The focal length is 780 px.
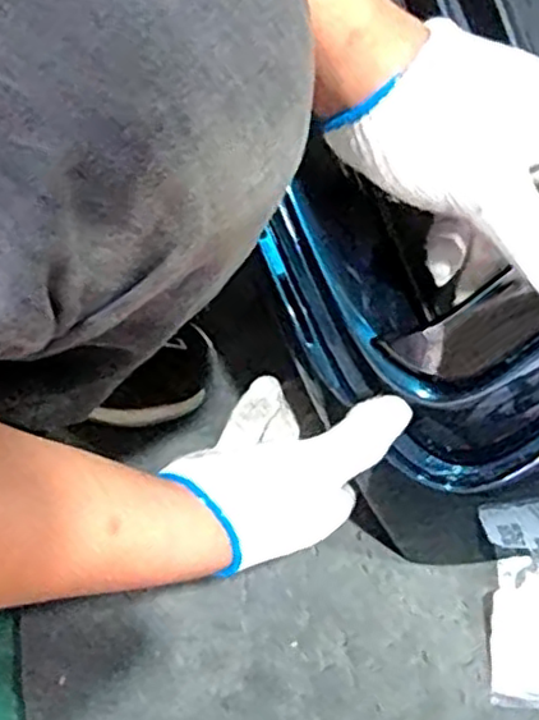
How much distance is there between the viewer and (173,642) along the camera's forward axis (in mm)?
534

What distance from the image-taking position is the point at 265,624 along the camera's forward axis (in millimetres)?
537

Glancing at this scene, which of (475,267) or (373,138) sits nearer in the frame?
(373,138)

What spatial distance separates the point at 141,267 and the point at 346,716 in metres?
0.366

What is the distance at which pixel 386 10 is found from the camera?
0.360 metres

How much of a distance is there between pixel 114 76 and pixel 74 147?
22mm

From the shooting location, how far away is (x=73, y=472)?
0.339m

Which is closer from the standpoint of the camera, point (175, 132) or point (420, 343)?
point (175, 132)

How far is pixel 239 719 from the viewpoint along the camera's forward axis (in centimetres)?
50.5

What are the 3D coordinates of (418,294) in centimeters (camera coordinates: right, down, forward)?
(8.4, -3.6, 45.5)

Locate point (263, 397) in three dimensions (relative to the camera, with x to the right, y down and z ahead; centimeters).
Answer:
(-0.4, 2.5, 50.7)

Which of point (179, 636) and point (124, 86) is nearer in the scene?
point (124, 86)

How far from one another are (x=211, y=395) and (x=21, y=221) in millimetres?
390

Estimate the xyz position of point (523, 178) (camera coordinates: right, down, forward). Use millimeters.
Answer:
(113, -80, 366)

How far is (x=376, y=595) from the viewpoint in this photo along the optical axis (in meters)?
0.544

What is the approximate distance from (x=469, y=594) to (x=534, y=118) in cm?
32.4

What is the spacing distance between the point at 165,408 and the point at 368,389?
20.3 centimetres

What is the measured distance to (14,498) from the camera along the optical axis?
0.988ft

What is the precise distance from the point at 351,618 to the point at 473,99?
0.340m

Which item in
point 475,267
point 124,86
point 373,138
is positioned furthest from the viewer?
point 475,267

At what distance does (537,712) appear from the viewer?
1.644 ft

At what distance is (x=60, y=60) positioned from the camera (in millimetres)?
209

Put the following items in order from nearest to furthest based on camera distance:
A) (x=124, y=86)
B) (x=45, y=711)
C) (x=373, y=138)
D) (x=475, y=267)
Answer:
1. (x=124, y=86)
2. (x=373, y=138)
3. (x=475, y=267)
4. (x=45, y=711)
